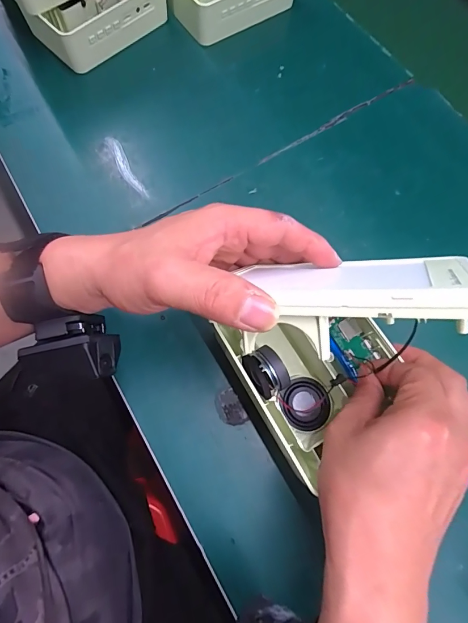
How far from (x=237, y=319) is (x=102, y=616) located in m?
0.289

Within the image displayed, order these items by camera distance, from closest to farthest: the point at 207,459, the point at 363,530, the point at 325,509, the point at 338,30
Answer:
the point at 363,530 → the point at 325,509 → the point at 207,459 → the point at 338,30

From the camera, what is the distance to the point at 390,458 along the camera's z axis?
0.204 meters

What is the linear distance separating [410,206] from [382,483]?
26.5 centimetres

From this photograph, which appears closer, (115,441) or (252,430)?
(252,430)

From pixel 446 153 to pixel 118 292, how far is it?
0.369 m

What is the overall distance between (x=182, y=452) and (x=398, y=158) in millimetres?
349

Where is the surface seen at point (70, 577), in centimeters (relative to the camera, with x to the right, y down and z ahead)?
(-12.7, 20.2, 29.9)

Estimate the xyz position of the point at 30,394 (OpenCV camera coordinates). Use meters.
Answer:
(-0.254, 0.100, 0.453)

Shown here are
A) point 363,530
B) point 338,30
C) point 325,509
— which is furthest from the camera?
point 338,30

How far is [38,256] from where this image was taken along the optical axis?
213 mm

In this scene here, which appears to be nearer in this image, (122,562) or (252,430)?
(252,430)

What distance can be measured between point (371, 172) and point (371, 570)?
1.068 feet

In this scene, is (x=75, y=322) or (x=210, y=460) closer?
(x=75, y=322)

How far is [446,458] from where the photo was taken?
0.203 meters

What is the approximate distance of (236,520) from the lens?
28.7 cm

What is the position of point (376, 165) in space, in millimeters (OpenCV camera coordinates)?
(147, -153, 370)

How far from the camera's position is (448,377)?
0.242 m

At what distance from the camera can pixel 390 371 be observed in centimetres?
25.8

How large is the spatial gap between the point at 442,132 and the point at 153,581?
22.24 inches

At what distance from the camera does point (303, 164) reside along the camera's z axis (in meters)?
0.351

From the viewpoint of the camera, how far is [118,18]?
1.168 ft

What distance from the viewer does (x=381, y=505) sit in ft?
0.656
